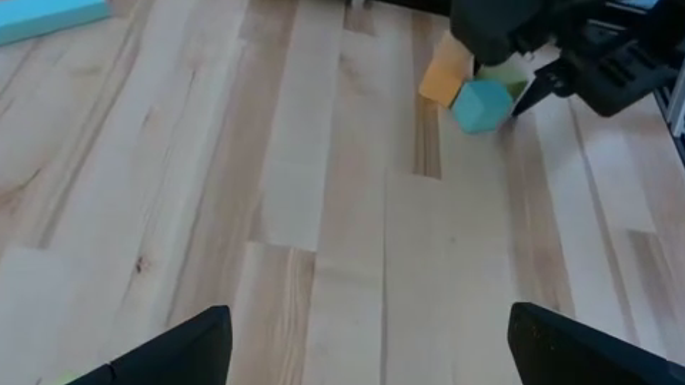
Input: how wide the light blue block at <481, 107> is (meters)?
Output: 0.041 m
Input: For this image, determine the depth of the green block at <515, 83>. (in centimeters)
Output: 38.2 cm
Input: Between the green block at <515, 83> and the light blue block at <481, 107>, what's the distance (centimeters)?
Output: 5.0 cm
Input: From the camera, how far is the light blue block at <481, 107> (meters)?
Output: 0.360 m
